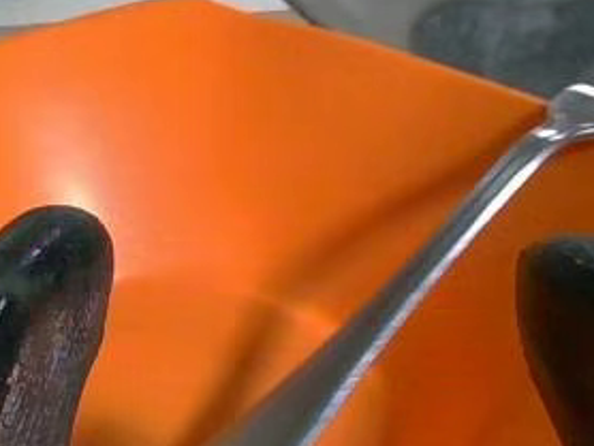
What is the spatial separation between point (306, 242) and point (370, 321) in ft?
0.201

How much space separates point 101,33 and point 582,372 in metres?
0.183

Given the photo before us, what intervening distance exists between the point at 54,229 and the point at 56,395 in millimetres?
19

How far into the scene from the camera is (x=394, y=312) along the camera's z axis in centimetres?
17.7

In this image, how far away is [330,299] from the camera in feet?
0.746

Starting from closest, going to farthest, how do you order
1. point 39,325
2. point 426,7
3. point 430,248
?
1. point 39,325
2. point 430,248
3. point 426,7

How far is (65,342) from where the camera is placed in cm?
8.6

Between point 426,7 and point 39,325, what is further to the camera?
point 426,7

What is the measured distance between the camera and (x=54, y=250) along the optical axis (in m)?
0.090

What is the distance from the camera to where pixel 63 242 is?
93 mm

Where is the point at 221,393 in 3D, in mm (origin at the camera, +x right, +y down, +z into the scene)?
(-18, 40, 204)

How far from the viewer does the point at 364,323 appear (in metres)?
0.177

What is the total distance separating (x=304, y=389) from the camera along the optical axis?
17.0 cm

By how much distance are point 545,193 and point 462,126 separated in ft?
0.102

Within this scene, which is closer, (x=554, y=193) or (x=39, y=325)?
(x=39, y=325)

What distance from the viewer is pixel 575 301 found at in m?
0.091

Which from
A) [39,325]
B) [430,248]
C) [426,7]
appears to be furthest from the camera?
[426,7]

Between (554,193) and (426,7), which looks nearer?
(554,193)

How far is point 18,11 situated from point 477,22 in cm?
25.3

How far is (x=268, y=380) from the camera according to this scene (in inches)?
8.21

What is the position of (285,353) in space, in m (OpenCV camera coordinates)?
(-0.003, 0.032, 0.216)

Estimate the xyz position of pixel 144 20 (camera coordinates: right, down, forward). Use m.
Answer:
(-0.044, -0.058, 0.242)

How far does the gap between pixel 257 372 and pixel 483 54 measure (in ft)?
1.142
